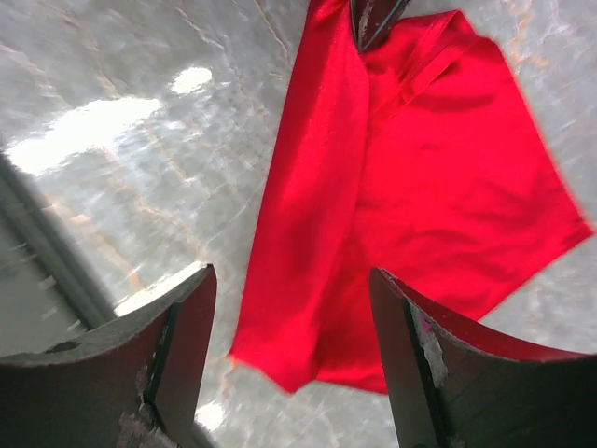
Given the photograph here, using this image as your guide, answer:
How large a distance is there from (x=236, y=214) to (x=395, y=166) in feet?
0.345

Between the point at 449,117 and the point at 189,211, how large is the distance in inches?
6.84

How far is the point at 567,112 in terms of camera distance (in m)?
0.248

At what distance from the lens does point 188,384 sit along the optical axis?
110 millimetres

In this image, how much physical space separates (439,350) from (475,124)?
0.668 feet

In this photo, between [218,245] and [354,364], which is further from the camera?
[354,364]

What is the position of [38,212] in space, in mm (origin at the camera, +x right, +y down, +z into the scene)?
(-146, -7, 204)

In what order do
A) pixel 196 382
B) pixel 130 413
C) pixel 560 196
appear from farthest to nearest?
pixel 560 196
pixel 196 382
pixel 130 413

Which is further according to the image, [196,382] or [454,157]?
[454,157]

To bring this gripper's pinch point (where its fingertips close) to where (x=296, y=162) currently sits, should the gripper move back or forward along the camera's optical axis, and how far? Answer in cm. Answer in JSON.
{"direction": "forward", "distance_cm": 5.7}

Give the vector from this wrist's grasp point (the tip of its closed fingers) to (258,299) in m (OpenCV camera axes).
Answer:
(-0.022, 0.025, 0.076)

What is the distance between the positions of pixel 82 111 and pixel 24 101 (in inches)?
1.12

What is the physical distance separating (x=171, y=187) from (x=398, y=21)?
16.7 cm

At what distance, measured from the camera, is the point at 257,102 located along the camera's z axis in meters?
0.212

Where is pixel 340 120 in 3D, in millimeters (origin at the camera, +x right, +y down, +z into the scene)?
(25, -59, 207)

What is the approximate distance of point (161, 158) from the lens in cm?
20.9

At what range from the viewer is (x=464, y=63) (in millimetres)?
228

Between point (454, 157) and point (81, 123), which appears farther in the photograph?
point (454, 157)

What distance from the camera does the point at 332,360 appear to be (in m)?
0.245

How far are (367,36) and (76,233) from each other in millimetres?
198

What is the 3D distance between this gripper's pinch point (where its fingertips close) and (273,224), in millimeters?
71

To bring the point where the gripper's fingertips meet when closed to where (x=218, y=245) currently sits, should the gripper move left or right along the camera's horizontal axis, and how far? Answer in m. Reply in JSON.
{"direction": "left", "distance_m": 0.046}

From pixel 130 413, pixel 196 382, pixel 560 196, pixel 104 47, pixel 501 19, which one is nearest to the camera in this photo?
pixel 130 413

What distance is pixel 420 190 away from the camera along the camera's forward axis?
0.787ft

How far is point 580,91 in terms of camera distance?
9.69 inches

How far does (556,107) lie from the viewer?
246 millimetres

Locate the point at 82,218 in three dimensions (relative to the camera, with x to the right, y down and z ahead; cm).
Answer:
(-12.3, -0.4, 20.8)
